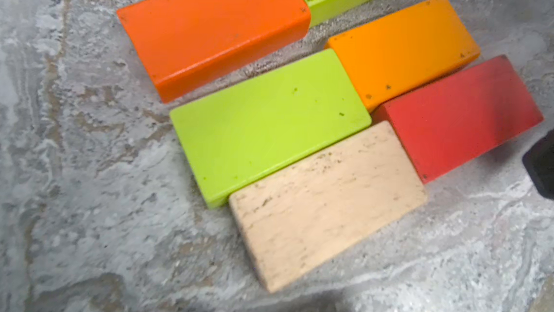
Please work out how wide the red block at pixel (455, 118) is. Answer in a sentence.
It measures about 0.027 meters.
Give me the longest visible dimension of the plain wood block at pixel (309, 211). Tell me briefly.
0.055 meters or so.
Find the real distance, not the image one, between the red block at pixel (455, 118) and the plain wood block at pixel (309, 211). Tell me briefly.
About 0.059 meters, straight-line.
